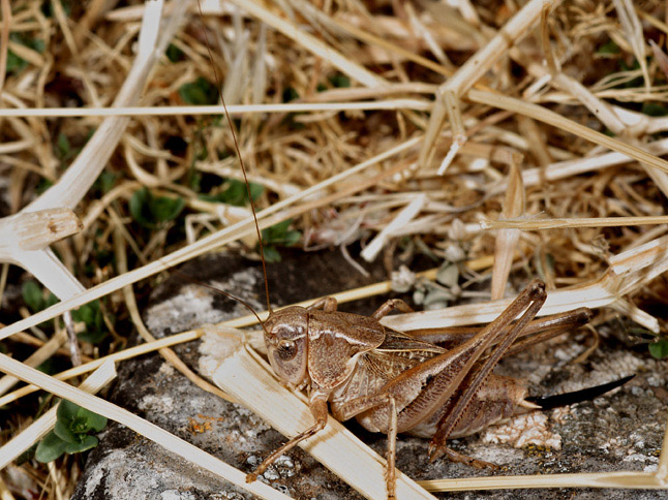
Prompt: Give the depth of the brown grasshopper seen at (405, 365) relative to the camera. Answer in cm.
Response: About 8.3 cm

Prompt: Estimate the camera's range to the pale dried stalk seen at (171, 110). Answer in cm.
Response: About 9.5 cm

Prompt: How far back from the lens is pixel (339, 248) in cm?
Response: About 10.4 cm

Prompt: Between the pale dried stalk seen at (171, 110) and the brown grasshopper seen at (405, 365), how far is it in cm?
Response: About 3.4 cm

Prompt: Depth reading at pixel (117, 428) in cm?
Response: About 8.2 cm

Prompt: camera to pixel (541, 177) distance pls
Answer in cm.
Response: About 10.2 cm

